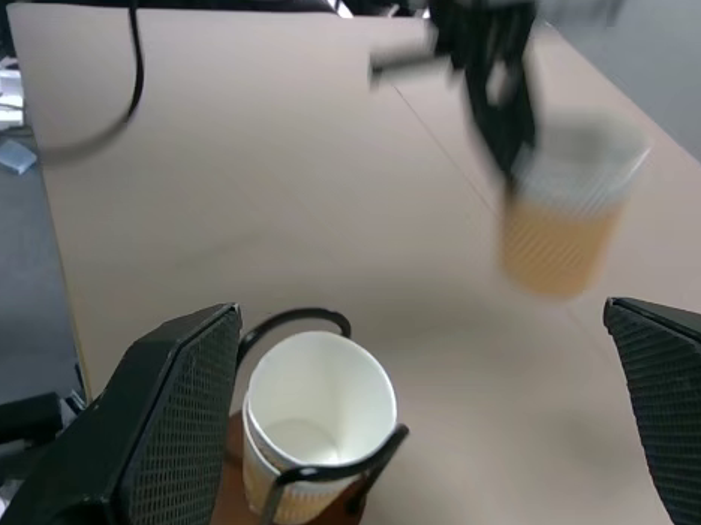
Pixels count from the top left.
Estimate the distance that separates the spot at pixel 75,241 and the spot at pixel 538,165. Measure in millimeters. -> 343 mm
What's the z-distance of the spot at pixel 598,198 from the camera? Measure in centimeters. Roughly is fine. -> 28 cm
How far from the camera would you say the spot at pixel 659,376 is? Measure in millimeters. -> 87 mm
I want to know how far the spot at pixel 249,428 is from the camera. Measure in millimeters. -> 286 mm
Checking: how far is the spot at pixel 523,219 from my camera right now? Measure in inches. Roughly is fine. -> 12 in
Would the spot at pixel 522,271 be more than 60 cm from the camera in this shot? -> no
